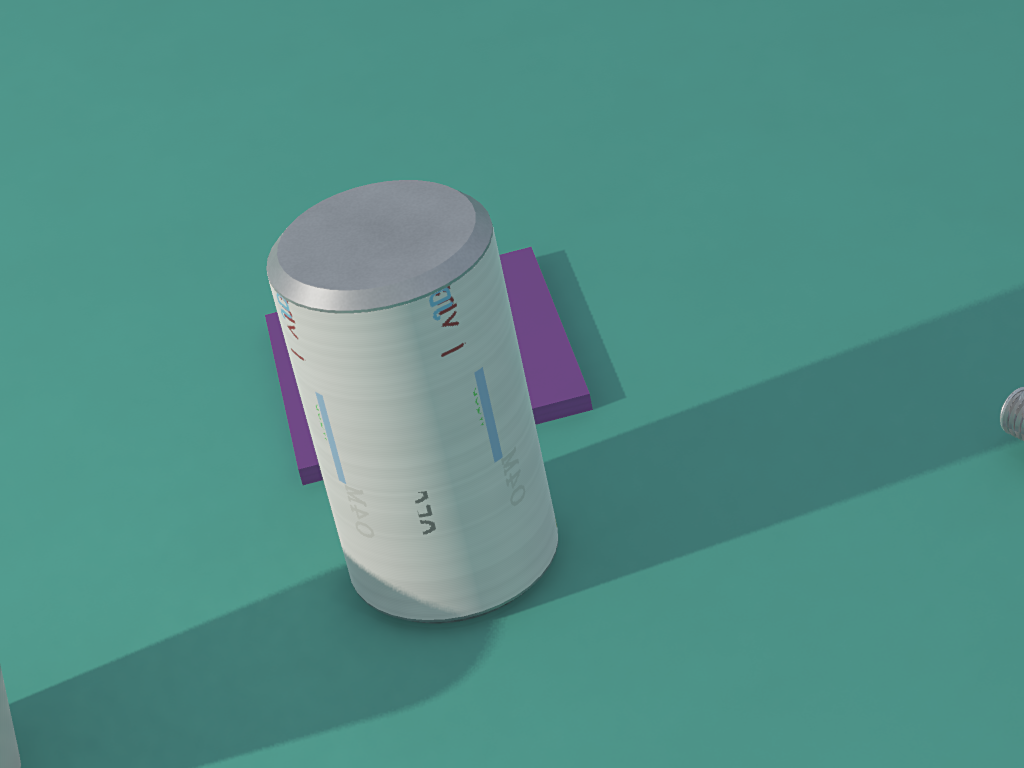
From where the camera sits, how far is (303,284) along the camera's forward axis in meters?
0.731

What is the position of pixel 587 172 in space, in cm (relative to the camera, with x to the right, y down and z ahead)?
(2.9, -8.1, 99.6)

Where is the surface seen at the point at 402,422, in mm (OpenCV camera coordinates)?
(-31, 11, 744)

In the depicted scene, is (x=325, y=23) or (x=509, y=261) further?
(x=325, y=23)

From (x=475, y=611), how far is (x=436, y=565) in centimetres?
2.2

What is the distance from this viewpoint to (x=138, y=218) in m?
1.029

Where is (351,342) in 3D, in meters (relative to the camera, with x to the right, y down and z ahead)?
(-0.045, -0.012, 0.729)

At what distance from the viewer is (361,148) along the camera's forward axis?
1.043m

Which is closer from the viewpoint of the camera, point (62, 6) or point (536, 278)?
point (536, 278)

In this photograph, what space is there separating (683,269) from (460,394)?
8.05 inches

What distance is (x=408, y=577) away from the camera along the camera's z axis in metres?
0.778

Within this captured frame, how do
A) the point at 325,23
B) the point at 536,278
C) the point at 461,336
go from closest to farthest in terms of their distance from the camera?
the point at 461,336, the point at 536,278, the point at 325,23

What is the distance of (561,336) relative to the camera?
0.895m

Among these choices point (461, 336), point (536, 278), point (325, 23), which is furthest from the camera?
point (325, 23)

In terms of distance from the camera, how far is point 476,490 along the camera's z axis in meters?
0.762

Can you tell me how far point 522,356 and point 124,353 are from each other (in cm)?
15.6

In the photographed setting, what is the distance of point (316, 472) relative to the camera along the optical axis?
2.825 feet

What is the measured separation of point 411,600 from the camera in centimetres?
78.3

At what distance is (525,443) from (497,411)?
0.021 metres

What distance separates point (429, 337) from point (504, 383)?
1.42 inches

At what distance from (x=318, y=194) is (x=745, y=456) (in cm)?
25.8

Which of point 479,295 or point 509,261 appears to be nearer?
point 479,295

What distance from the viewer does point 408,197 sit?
0.760 meters
